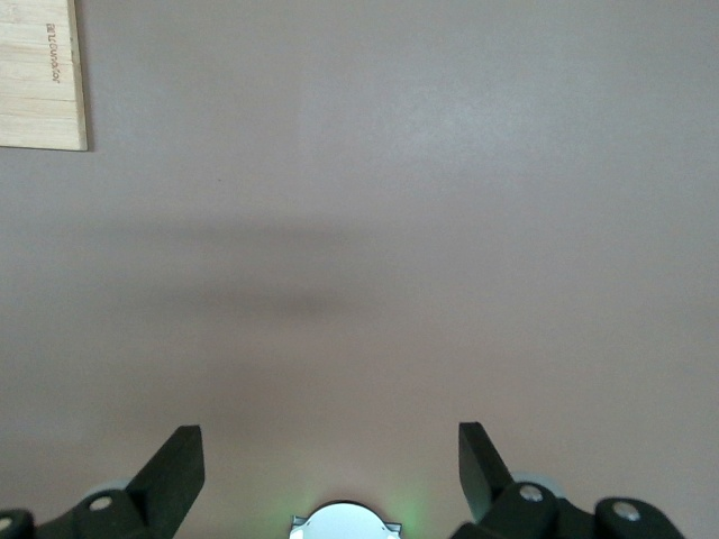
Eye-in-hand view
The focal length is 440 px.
measured depth of pixel (349, 76) (cm) ... 57.1
pixel (419, 209) distance to camera (cm) ... 60.9
straight-line distance pixel (349, 76) to pixel (198, 259) (cm) ... 33.4
distance from pixel (419, 209) to pixel (247, 78) (cm) ... 29.0
depth of pixel (38, 217) (cm) ... 62.6
which nearer pixel (126, 387) or pixel (247, 78) ... pixel (247, 78)
pixel (198, 259) depth estimate (cm) ... 63.5
